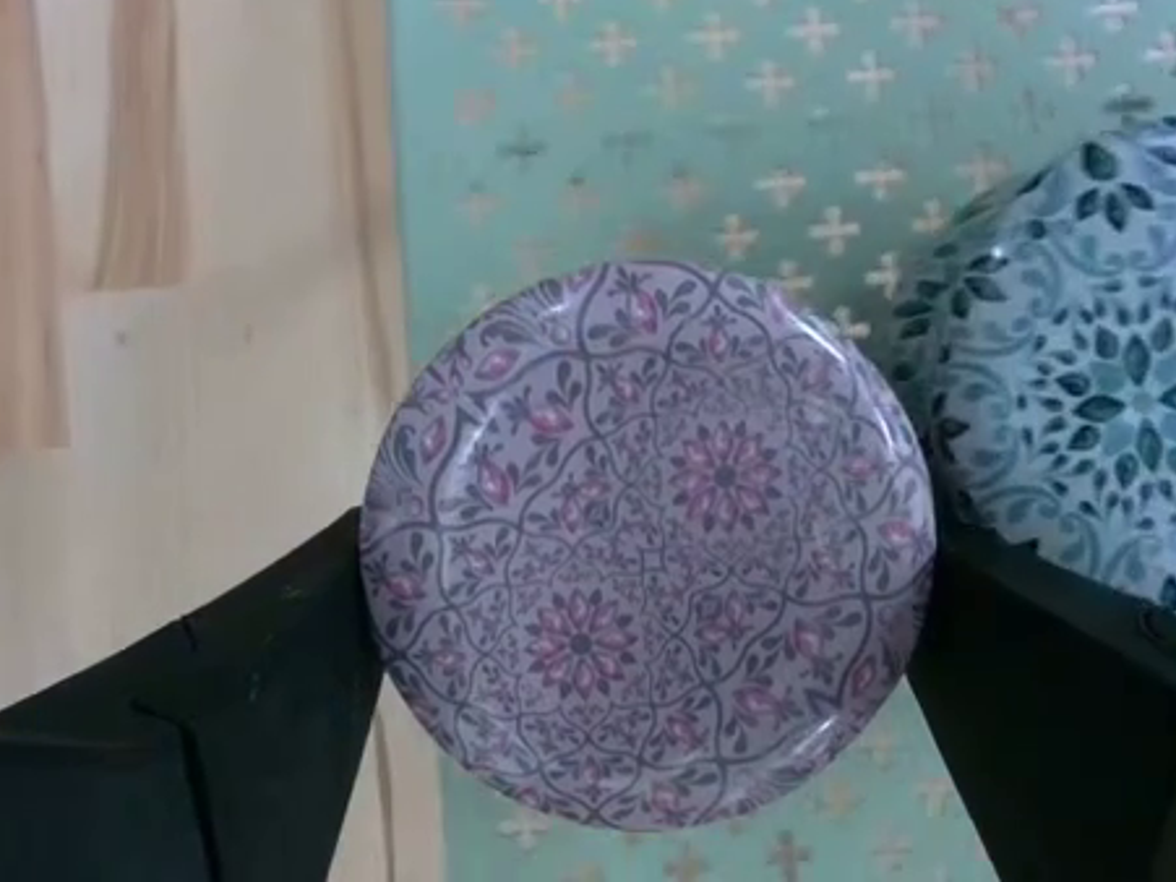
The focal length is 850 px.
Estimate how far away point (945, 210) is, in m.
0.114
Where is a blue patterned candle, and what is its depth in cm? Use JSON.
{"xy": [1166, 371], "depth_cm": 8.8}
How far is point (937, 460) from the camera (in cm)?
9.5
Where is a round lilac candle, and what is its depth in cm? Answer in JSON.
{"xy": [653, 544], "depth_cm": 8.9}
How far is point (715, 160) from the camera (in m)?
0.113
